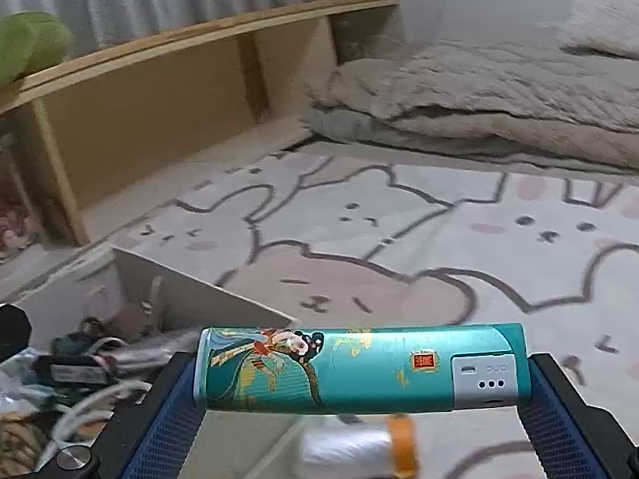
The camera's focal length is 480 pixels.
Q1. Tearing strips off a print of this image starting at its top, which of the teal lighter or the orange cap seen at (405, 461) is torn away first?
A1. the teal lighter

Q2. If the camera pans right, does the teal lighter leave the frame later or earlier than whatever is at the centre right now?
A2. later

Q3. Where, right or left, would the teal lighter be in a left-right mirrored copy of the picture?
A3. left

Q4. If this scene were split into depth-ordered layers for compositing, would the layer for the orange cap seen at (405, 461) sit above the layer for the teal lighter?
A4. no

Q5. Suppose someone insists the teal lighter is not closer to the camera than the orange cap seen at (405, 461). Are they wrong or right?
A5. wrong

